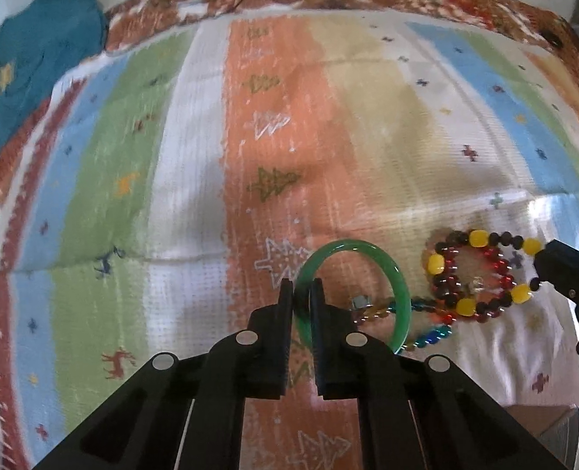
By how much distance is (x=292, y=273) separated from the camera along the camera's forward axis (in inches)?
7.04

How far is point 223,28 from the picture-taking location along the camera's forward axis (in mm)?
321

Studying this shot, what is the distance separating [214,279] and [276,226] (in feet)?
0.19

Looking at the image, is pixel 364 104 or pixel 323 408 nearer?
pixel 323 408

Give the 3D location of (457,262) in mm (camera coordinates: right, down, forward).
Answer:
(125, 22, 171)

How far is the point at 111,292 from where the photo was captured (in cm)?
17.2

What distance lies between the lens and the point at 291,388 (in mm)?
146

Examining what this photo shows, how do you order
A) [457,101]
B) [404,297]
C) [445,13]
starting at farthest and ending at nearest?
1. [445,13]
2. [457,101]
3. [404,297]

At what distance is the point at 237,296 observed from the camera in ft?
0.57

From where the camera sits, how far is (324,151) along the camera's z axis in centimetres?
21.6

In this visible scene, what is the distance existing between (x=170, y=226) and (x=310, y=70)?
0.22 meters

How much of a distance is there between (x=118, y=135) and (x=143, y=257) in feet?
0.54

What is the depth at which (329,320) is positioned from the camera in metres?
0.09

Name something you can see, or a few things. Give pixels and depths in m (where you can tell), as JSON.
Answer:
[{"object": "smooth green glassy bangle", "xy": [354, 294]}, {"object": "striped woven bedspread", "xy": [191, 152], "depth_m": 0.221}]

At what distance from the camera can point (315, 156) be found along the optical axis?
8.42 inches

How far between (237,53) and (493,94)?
35.0 cm

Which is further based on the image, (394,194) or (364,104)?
(364,104)

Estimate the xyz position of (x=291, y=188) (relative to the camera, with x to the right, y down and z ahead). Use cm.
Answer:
(0.2, -3.5, 20.3)
